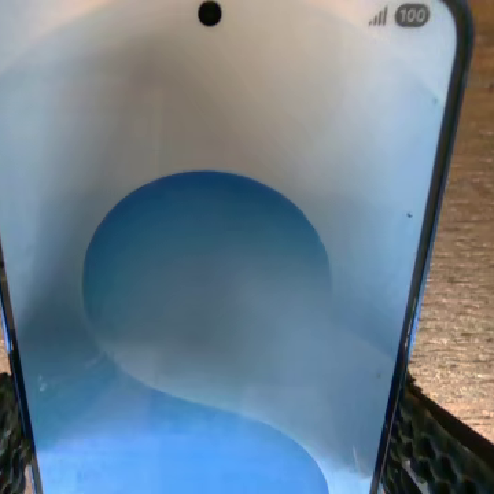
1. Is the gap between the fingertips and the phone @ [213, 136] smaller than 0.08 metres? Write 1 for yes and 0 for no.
1
